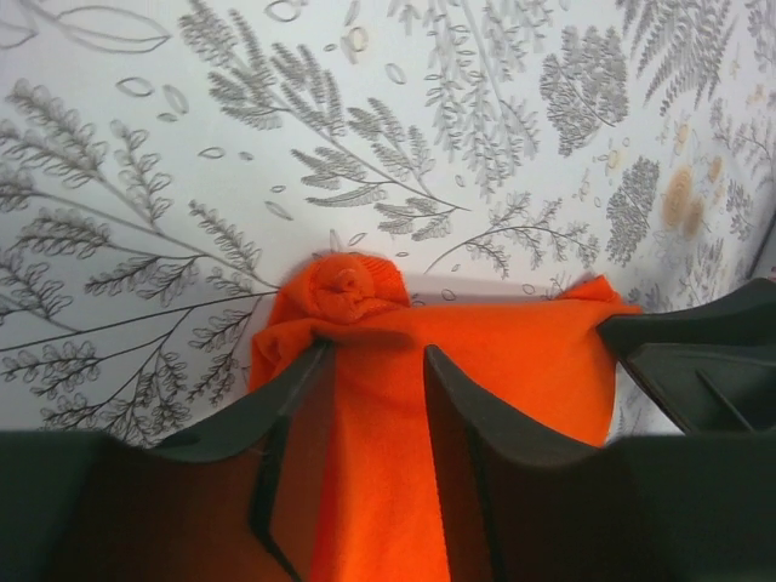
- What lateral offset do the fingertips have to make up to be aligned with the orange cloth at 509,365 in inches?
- My estimate is 2 inches right.
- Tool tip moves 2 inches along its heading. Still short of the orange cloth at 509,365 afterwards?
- no
